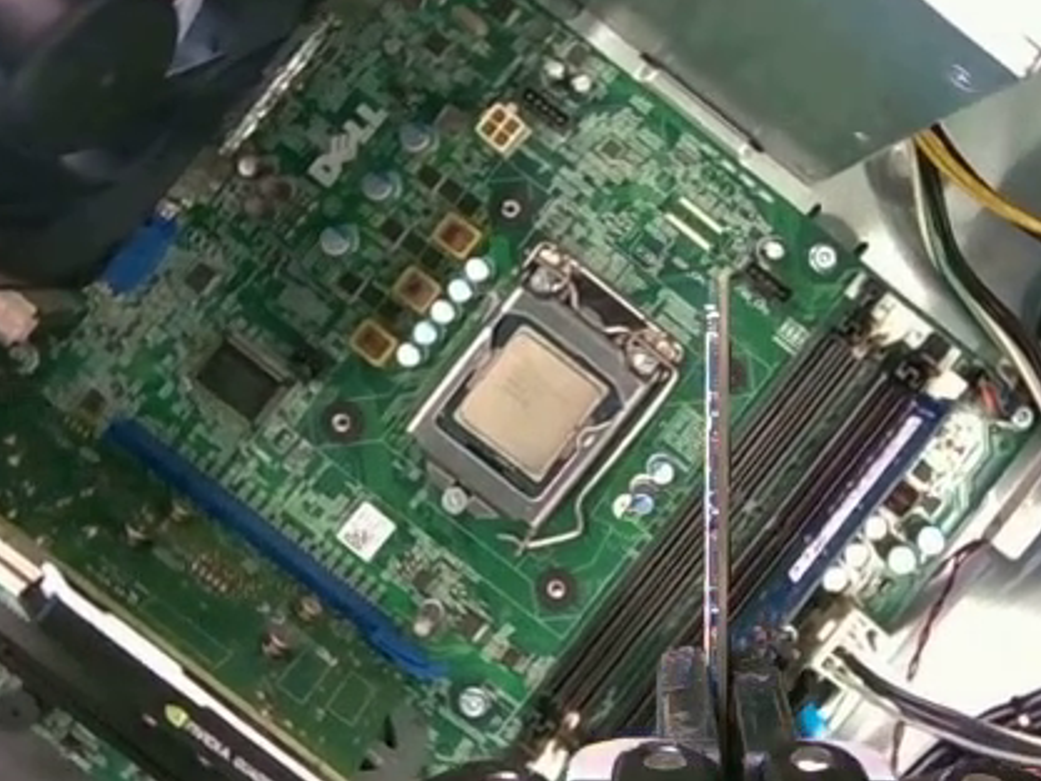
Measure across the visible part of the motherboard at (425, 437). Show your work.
Real size ≈ 24.1 cm
Opposite edges: (56, 717), (763, 183)
Size in the image = √((763 - 56)² + (717 - 183)²) = 886 px
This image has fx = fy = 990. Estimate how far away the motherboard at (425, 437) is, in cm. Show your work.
Distance = focal length × real size / size in the image = 990 × 24.1 / 886 = 26.9 cm
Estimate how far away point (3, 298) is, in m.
0.243
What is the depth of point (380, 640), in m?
0.260
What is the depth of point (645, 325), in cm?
27.3
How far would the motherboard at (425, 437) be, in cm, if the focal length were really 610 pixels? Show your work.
Distance = focal length × real size / size in the image = 610 × 24.1 / 886 = 16.6 cm
